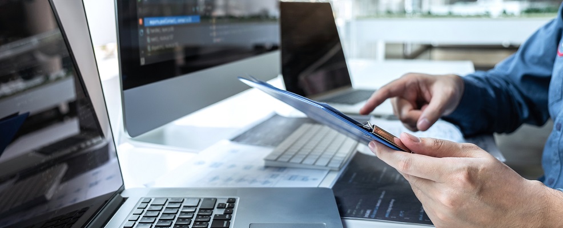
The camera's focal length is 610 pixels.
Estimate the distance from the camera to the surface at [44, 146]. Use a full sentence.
The camera is separated from the surface at [44, 146] by 69.4 cm.
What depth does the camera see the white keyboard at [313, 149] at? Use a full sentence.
Measured from the camera, the white keyboard at [313, 149] is 105.0 cm away.
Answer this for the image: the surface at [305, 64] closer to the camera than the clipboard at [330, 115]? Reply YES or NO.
NO
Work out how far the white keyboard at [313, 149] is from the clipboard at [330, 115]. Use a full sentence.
A straight line from the white keyboard at [313, 149] to the clipboard at [330, 115] would be 31.3 cm long.
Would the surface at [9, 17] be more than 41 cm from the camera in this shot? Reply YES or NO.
YES
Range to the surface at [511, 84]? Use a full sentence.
From the lens, the surface at [511, 84] is about 126.5 cm away.
